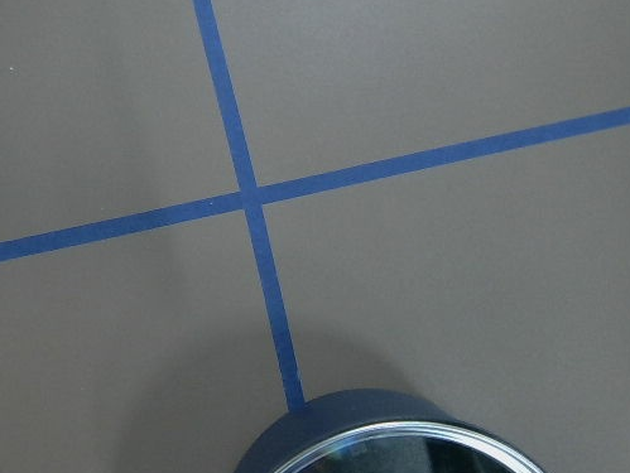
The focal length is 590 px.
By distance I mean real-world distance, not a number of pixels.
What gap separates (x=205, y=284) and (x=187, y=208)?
0.043 m

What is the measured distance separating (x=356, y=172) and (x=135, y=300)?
14.4 cm

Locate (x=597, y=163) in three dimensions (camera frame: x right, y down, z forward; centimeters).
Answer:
(16.8, -4.4, 35.9)

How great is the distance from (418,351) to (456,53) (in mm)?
175

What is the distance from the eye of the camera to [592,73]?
36.0 cm

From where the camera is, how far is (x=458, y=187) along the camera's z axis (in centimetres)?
34.6

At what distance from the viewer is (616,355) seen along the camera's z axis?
356 millimetres

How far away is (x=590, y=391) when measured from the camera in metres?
0.353

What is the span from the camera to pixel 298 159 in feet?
1.093

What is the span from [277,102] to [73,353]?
0.179 meters

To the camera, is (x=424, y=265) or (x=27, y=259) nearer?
(x=27, y=259)

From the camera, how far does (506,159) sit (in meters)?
0.351

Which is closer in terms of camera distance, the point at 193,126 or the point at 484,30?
the point at 193,126

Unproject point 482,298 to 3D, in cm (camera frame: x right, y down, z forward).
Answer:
(9.7, 3.6, 34.6)

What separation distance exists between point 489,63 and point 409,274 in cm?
13.3

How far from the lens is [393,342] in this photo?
33.7 cm

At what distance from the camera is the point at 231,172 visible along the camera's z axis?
328 millimetres

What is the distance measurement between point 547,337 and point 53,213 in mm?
290

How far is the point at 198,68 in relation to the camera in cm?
32.7

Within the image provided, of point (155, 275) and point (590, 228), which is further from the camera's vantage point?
point (590, 228)

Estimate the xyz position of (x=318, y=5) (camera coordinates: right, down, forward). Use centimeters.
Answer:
(0.2, -13.3, 33.8)
